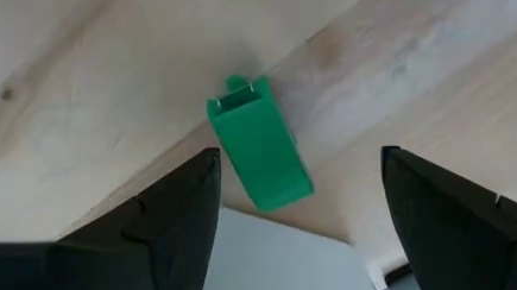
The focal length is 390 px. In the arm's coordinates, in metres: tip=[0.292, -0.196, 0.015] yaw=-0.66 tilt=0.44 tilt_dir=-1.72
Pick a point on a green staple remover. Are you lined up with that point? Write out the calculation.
Green staple remover: pixel (260, 147)
Spot straight below the gripper: (298, 157)
Gap right in the picture ~ -0.010 m
Gap up in the picture ~ 0.005 m
Picture right, in the arm's axes = (cos(yaw), sin(yaw)) = (cos(-0.66), sin(-0.66)) = (0.790, -0.613)
Picture up, in the arm's axes = (-sin(yaw), cos(yaw)) = (0.613, 0.790)
Move = gap right * picture right + gap up * picture up = -0.010 * (0.790, -0.613) + 0.005 * (0.613, 0.790) = (-0.005, 0.010) m
Target = tip + move = (0.292, -0.196) + (-0.005, 0.010) = (0.287, -0.186) m
Distance to move = sqrt((-0.005)**2 + 0.010**2) = 0.011 m
Lined up (within 0.02 m)? 0.011 < 0.02, so yes
